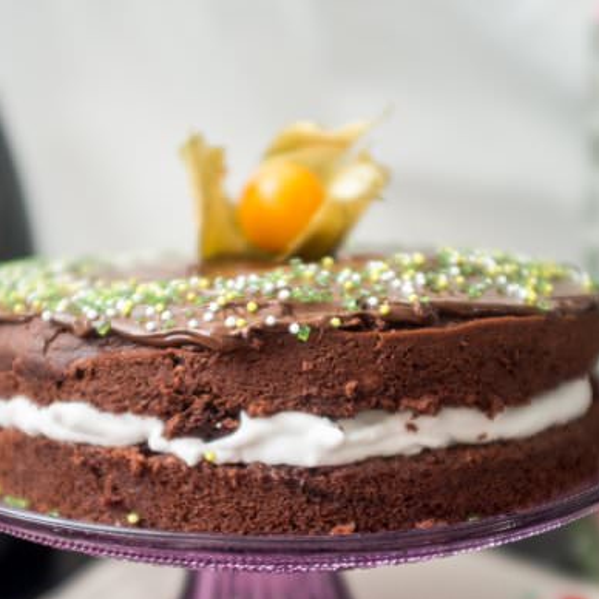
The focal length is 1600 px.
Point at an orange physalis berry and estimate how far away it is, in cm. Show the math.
Location: (278, 204)
Endpoints: (252, 243), (303, 167)
Apparent span = √((303 − 252)² + (243 − 167)²) = 92 px
Real span ≈ 2.2 cm
Depth = focal length × real span ÷ apparent span = 1600 × 2.2 ÷ 92 = 38.3 cm
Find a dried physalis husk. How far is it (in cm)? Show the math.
Location: (303, 152)
Endpoints: (196, 210), (386, 170)
Apparent span = √((386 − 196)² + (210 − 170)²) = 194 px
Real span ≈ 4.8 cm
Depth = focal length × real span ÷ apparent span = 1600 × 4.8 ÷ 194 = 39.6 cm
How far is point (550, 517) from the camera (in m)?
0.347
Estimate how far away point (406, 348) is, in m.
0.339
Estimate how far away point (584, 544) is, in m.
0.509
